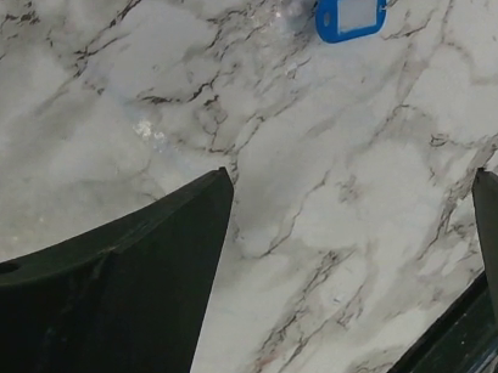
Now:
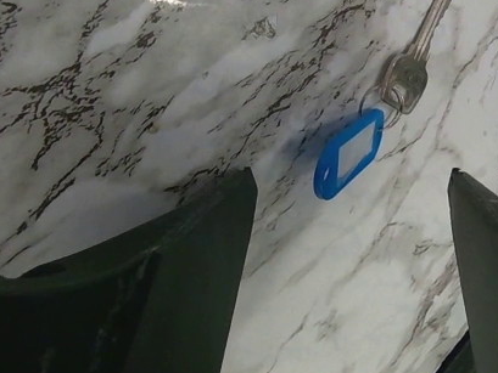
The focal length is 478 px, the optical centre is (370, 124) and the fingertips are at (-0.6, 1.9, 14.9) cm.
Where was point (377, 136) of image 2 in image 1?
[381, 14]
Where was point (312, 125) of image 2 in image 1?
out of view
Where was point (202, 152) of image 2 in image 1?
out of view
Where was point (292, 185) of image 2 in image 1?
[308, 42]
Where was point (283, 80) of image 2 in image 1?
out of view
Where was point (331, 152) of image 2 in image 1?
[330, 1]
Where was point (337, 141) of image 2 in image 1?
out of view
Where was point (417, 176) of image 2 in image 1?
[425, 65]
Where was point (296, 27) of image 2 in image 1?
out of view
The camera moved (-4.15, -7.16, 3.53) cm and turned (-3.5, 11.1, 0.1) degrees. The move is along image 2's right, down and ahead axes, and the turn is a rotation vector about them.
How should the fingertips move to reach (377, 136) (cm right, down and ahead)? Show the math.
Same point in image 1: (381, 14)
Lens distortion: small
Without the rotation = (381, 14) rotated by (3.5, -11.1, -0.1) degrees = (287, -19)
Parallax in y = -19 - 136 = -155 px
Pixels from centre = -19 - 124 = -143 px
Depth = (focal length × move down - pixels from centre × move ahead) / parallax = (478 × (-7.16) - (-143) × 3.53) / (-155) = (-3422.48 - (-504.79)) / (-155) = -2917.69 / (-155) = 18.8 cm
Right of the camera = (x - centre x) × depth / focal length = (377 - 370) × 18.8 / 478 = 0.3 cm
Down from the camera = (y - centre y) × depth / focal length = (136 - 124) × 18.8 / 478 = 0.5 cm
Offset = (right, down, depth) - fingertips = (0.3, 0.5, 18.8) - (-0.6, 1.9, 14.9) = (0.9, -1.4, 3.9) cm
If I closed now, would that point be between the fingertips? no
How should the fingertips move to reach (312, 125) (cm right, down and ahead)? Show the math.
Same point in image 1: out of view, so can't triangulate
Estimated depth ≈ 16.5 cm
Right of the camera = (x - centre x) × depth / focal length = (312 - 370) × 16.5 / 478 = -2.0 cm
Down from the camera = (y - centre y) × depth / focal length = (125 - 124) × 16.5 / 478 = 0.0 cm
Offset = (right, down, depth) - fingertips = (-2.0, 0.0, 16.5) - (-0.6, 1.9, 14.9) = (-1.4, -1.9, 1.6) cm
If I closed now, would that point be between the fingertips? no
